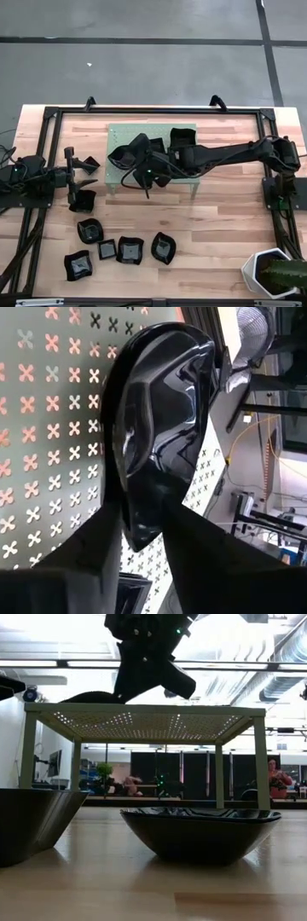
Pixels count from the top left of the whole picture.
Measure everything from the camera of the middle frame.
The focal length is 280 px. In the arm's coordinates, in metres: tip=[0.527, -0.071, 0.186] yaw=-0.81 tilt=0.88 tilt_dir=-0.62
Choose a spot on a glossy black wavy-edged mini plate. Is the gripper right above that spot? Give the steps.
Glossy black wavy-edged mini plate: pixel (160, 426)
Where the gripper would land: (138, 506)
Gap right in the image ≈ 0.016 m
Gap up in the image ≈ 0.030 m
Image right, in the arm's axes = (cos(yaw), sin(yaw)) = (cos(-0.81), sin(-0.81)) = (0.689, -0.724)
Image up, in the arm's axes = (-sin(yaw), cos(yaw)) = (0.724, 0.689)
Move = gap right × image right + gap up × image up = 0.016 × (0.689, -0.724) + 0.030 × (0.724, 0.689) = (0.033, 0.009) m
Target = tip + move = (0.527, -0.071) + (0.033, 0.009) = (0.560, -0.062) m
Length of the move = √(0.033² + 0.009²) = 0.034 m
Lined up (within 0.02 m)? 0.034 ≥ 0.02, so no
